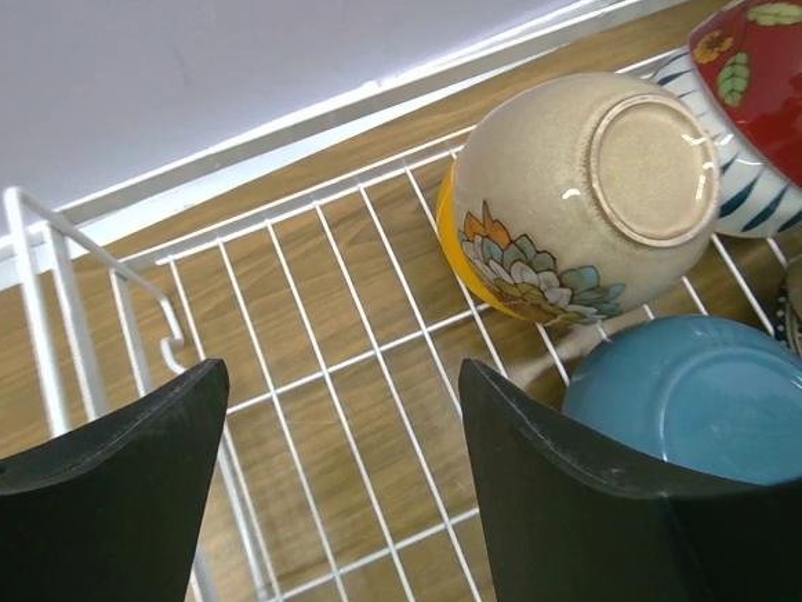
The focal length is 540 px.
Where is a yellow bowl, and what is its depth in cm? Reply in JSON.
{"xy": [456, 243], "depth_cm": 25.6}
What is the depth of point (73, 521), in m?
0.072
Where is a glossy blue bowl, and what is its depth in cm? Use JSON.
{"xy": [692, 396], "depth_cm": 21.3}
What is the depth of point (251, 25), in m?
0.283
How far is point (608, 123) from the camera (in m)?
0.201
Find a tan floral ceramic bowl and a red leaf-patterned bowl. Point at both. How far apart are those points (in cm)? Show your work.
Tan floral ceramic bowl: pixel (581, 189), depth ~ 19.8 cm
Red leaf-patterned bowl: pixel (754, 50), depth ~ 23.0 cm
Offset in the image plane ~ 11.0 cm
Depth offset = 23.0 - 19.8 = 3.2 cm
Distance = sqrt(offset in the image plane**2 + depth offset**2) = sqrt(11.0**2 + 3.2**2) = 11.5 cm
